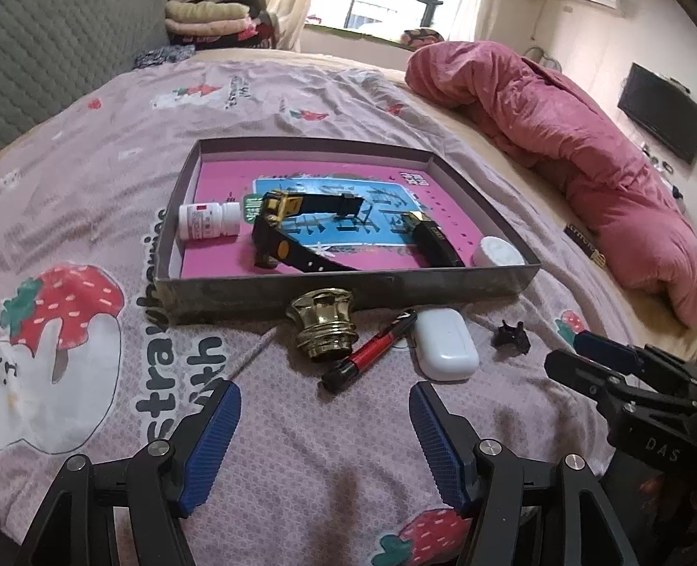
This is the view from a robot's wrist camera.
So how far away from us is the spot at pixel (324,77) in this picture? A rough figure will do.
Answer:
about 0.73 meters
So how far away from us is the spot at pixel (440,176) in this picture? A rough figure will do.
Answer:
about 0.38 meters
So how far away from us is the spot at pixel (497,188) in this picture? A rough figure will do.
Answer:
about 0.43 meters
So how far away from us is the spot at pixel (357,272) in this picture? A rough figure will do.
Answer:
about 0.18 meters
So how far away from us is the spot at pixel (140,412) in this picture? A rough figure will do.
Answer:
about 0.12 meters
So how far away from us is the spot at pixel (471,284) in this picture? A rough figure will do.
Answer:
about 0.23 meters
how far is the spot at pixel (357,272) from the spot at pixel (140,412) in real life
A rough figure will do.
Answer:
about 0.15 meters
